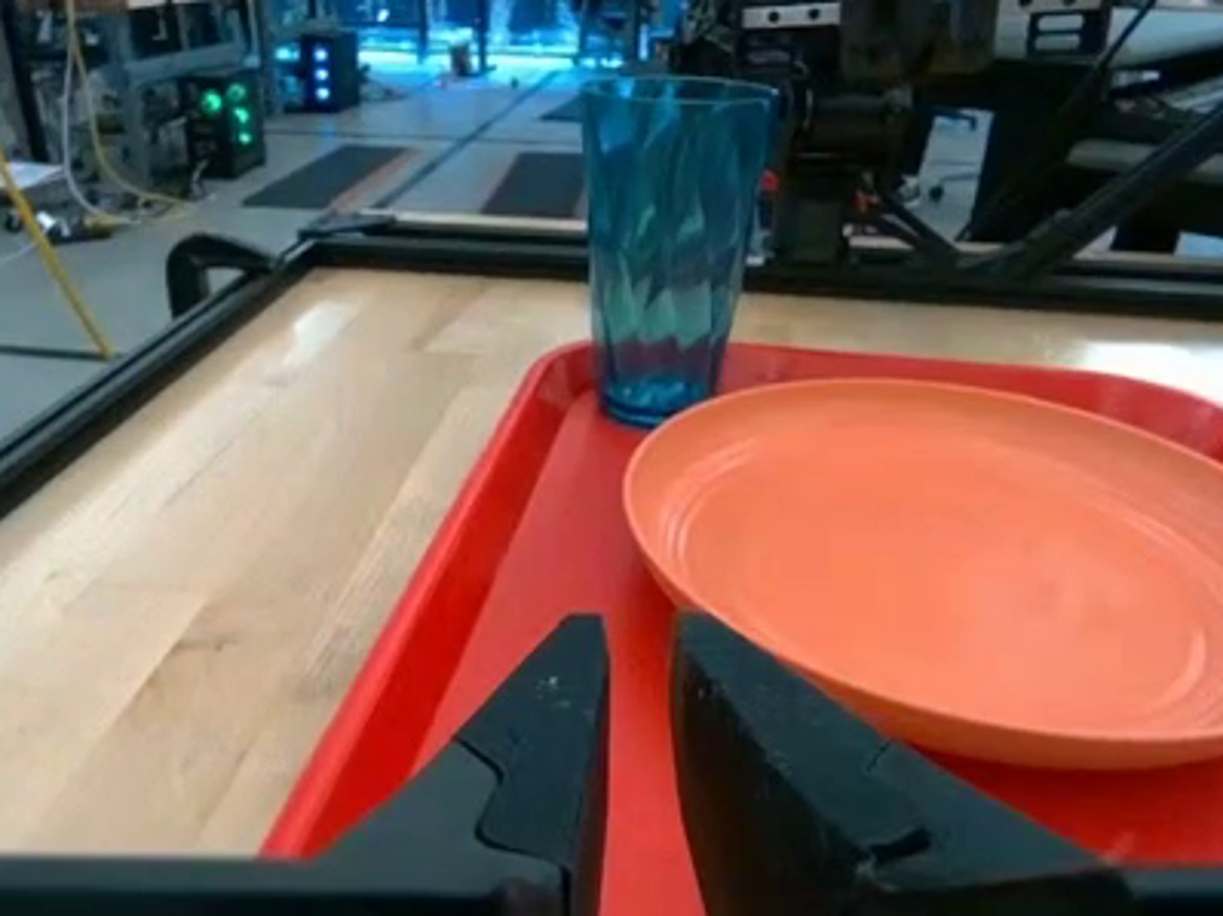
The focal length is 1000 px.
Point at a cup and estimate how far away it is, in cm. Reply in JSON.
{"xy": [672, 127], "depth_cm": 42.3}
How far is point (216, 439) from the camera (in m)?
0.496
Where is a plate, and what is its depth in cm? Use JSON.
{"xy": [1068, 605], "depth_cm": 36.7}
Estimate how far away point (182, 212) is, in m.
4.244
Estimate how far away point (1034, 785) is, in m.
0.292
